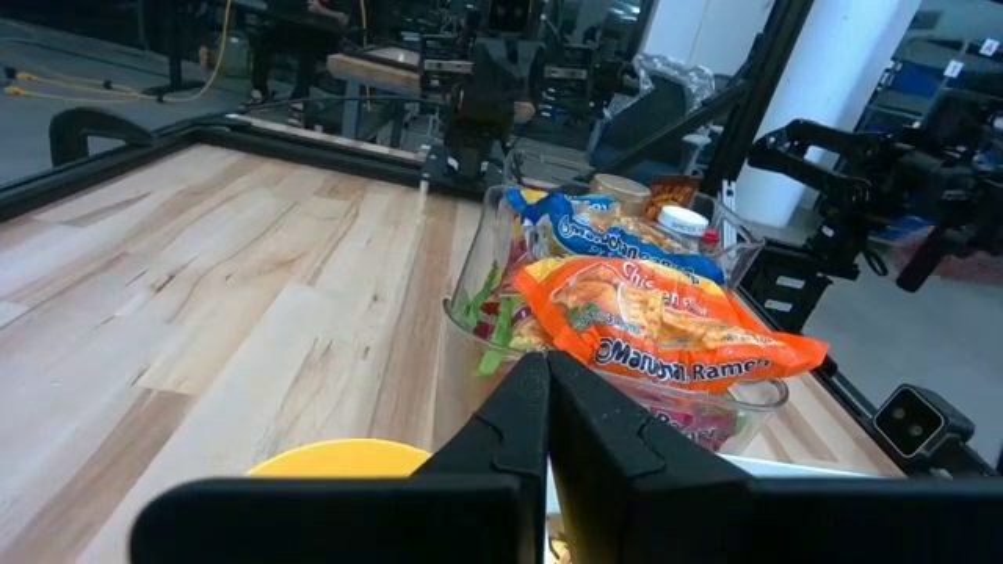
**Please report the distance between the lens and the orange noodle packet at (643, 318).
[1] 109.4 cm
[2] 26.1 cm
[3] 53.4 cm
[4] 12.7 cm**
2

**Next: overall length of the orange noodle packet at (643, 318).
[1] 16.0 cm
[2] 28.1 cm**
1

